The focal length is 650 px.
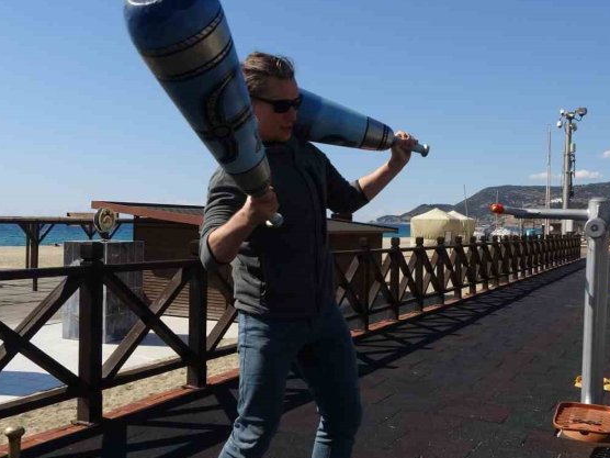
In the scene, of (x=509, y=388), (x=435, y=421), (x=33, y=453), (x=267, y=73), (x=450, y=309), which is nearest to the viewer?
(x=267, y=73)

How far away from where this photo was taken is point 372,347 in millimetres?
6657

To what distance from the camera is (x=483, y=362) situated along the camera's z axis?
597 cm

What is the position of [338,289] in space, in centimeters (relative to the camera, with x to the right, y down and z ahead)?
(40, 72, 772)

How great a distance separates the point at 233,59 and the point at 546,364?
5.45 m

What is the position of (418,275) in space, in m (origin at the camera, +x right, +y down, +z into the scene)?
(1.62, 0.66, 9.24)

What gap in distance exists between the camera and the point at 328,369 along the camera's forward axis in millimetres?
2105

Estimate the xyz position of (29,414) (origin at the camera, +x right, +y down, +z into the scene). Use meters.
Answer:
(-2.05, 1.38, 4.91)

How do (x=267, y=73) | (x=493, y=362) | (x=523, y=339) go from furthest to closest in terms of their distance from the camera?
(x=523, y=339), (x=493, y=362), (x=267, y=73)

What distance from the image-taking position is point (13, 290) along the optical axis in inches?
569

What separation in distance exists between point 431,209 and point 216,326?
70.9 ft

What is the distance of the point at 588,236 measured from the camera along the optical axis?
3.63 metres

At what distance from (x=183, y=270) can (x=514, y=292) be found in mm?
8951

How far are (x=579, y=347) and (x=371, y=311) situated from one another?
2.32 meters

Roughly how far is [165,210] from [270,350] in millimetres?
9267

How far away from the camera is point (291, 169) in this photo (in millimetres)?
2046

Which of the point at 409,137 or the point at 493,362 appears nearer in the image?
the point at 409,137

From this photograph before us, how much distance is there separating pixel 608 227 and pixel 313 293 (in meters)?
2.26

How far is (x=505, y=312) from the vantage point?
9523 mm

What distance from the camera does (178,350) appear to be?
4.84 metres

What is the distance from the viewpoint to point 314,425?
13.1ft

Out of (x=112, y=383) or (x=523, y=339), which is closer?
(x=112, y=383)

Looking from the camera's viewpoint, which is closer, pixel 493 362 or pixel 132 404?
pixel 132 404
